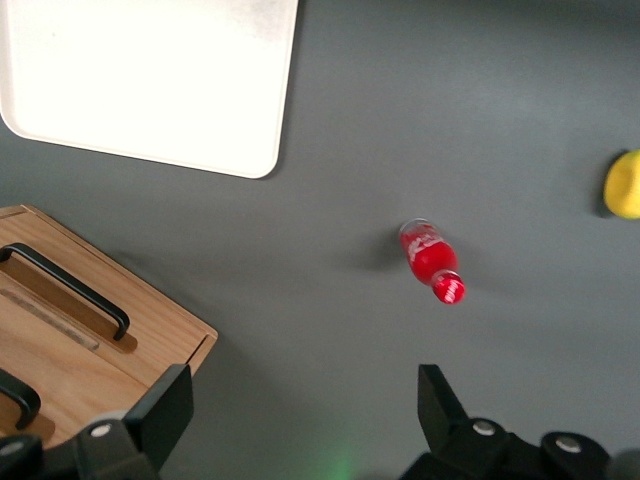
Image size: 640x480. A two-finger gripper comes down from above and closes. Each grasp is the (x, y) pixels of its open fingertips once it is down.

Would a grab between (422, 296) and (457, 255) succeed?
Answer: Yes

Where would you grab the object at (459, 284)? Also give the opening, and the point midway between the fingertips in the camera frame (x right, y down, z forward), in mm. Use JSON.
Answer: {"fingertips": [[421, 291], [465, 267]], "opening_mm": 50, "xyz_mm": [119, 39, 388]}

